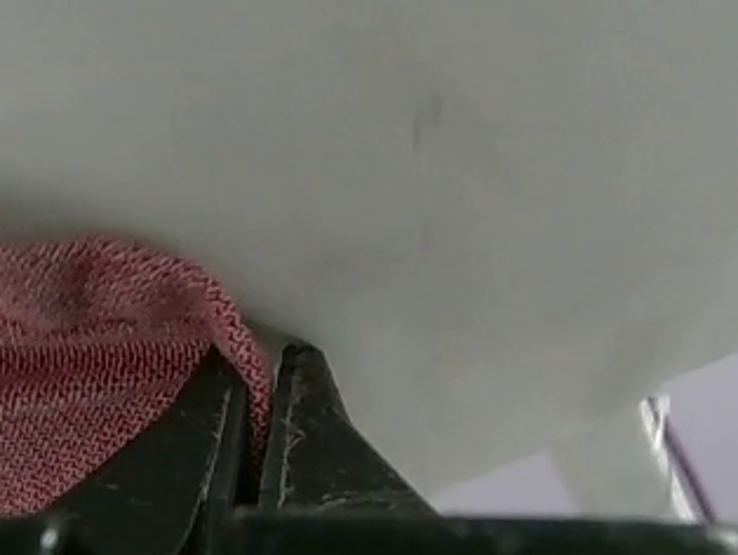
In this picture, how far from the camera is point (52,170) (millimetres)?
131 mm
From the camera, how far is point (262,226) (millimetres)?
142 mm
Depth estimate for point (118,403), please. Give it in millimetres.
135 mm
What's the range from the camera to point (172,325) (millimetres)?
134 mm
